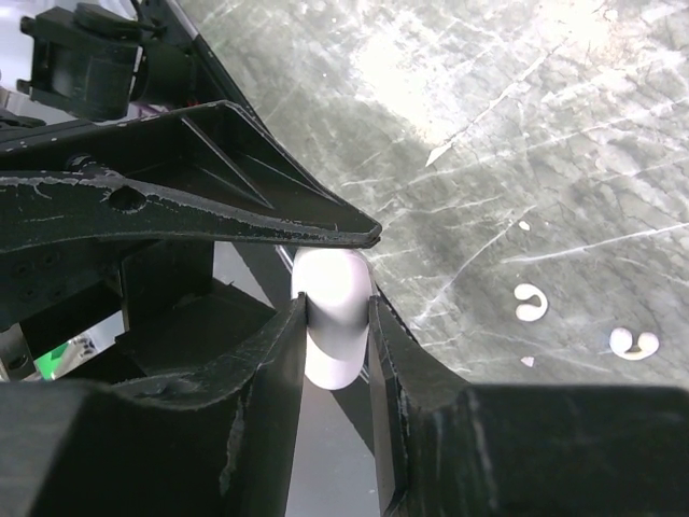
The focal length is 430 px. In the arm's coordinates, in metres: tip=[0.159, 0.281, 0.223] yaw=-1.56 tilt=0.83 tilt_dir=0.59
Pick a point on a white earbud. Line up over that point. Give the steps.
White earbud: pixel (524, 291)
Where the gripper would land: (337, 308)
Error right in the picture: about 0.030 m
Error up in the picture: about -0.041 m (as if seen from straight overhead; perspective puts the point's pixel above the landing spot)
Picture right, in the arm's axes = (cos(yaw), sin(yaw)) = (cos(-1.56), sin(-1.56)) = (0.011, -1.000)
Picture up, in the arm's axes = (-sin(yaw), cos(yaw)) = (1.000, 0.011)
Move = error right * picture right + error up * picture up = 0.030 * (0.011, -1.000) + (-0.041) * (1.000, 0.011) = (-0.041, -0.030) m
New position = tip + move = (0.159, 0.281) + (-0.041, -0.030) = (0.118, 0.251) m
Length of the move = sqrt((-0.041)^2 + (-0.030)^2) = 0.051 m
Already lined up (within 0.02 m)? 0.051 >= 0.02, so no
